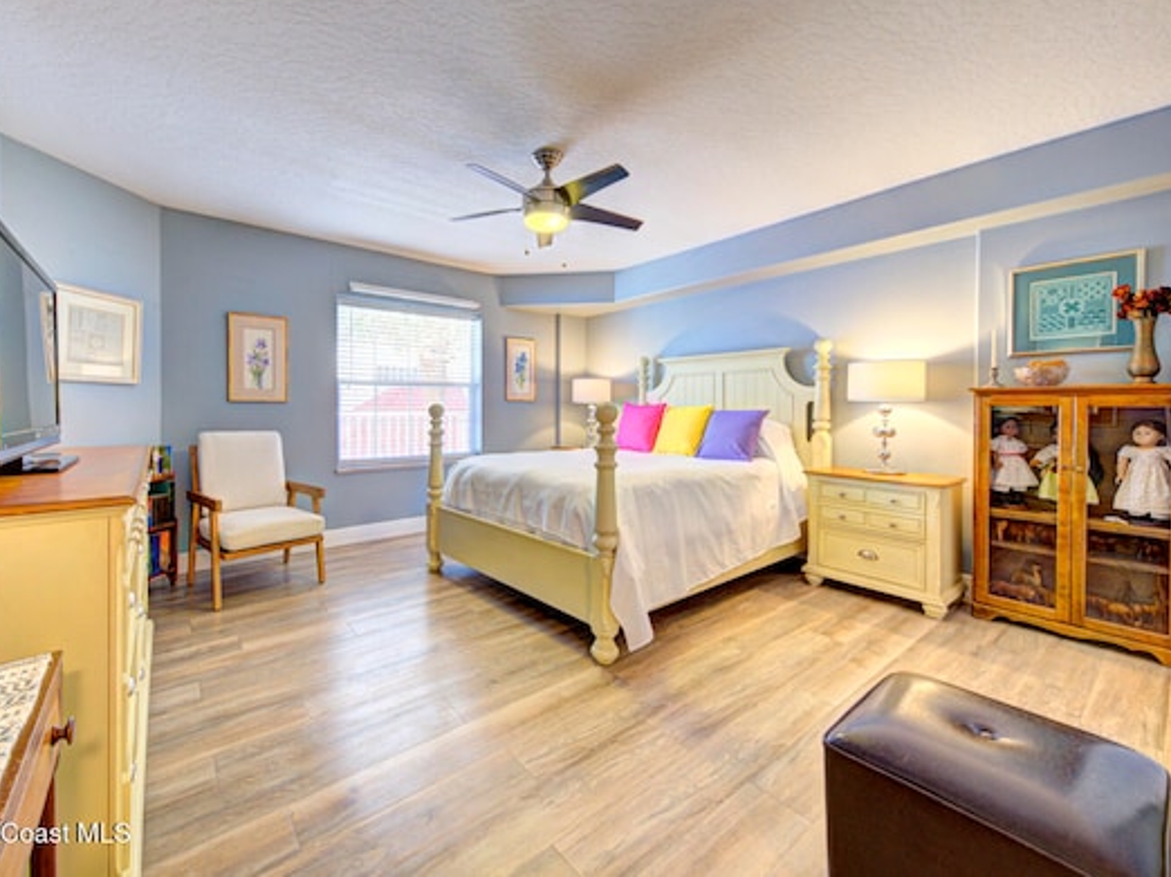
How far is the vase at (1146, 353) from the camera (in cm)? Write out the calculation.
Endpoints: (1144, 314), (1144, 383)
Actual size ≈ 32.2 cm
Apparent size = 383 - 314 = 69 px
Focal length ≈ 520 px
Depth = focal length * actual size / apparent size = 520 * 32.2 / 69 = 242.7 cm
